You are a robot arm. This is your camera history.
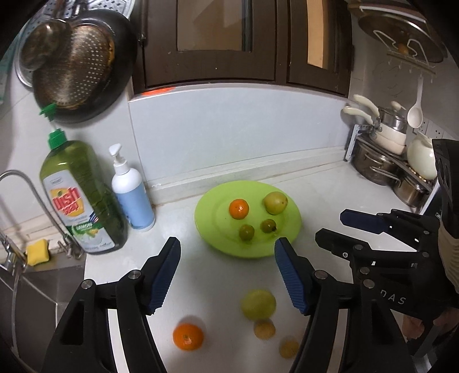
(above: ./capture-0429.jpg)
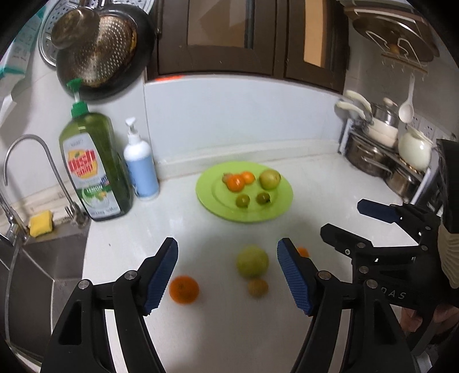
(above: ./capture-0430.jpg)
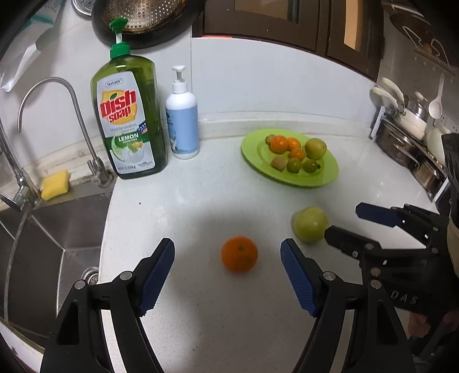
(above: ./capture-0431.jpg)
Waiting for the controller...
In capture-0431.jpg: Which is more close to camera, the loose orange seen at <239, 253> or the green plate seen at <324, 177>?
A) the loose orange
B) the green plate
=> A) the loose orange
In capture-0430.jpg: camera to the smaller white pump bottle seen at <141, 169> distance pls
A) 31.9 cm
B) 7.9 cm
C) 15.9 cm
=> A) 31.9 cm
